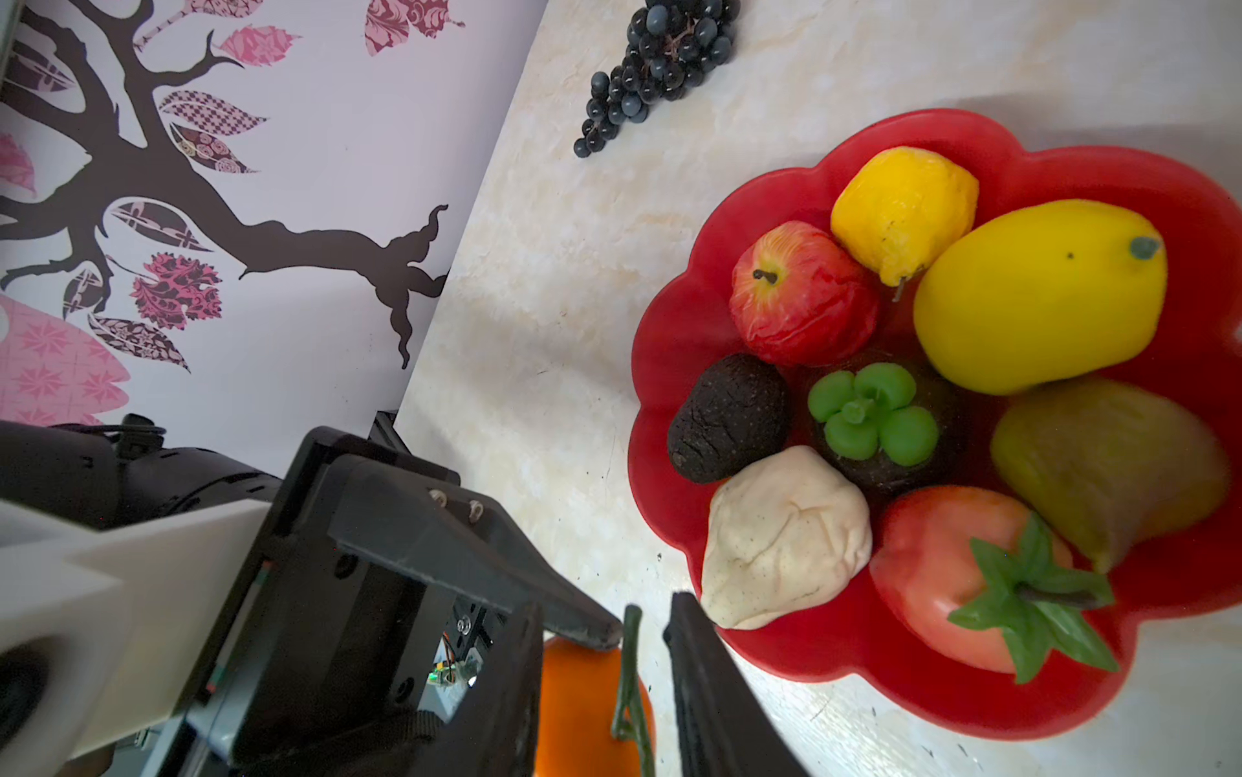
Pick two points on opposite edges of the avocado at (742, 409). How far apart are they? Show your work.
Physical size ≈ 7.2 cm
Edge pixels: (667, 448), (787, 386)
Size in pixels = √((787 − 667)² + (448 − 386)²) = 135 px
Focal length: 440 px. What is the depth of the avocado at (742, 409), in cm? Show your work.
Depth = focal length × physical size ÷ size in pixels = 440 × 7.2 ÷ 135 = 23.5 cm
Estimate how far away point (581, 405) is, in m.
0.397
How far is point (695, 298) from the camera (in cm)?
28.9
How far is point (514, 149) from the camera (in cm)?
58.6
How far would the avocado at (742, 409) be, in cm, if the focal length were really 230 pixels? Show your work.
Depth = focal length × physical size ÷ size in pixels = 230 × 7.2 ÷ 135 = 12.3 cm
